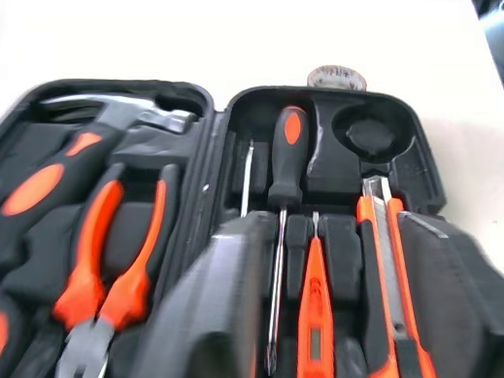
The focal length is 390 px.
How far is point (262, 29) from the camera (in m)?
0.391
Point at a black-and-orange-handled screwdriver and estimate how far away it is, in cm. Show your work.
Position in the image: (315, 344)
Edges: (298, 320), (333, 320)
Size in pixels = 333 - 298 = 35 px
Actual size ≈ 1.8 cm
Distance from the camera = focal length · actual size / size in pixels = 390 · 1.8 / 35 = 20.1 cm
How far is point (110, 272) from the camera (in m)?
0.208
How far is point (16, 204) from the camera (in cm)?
21.7
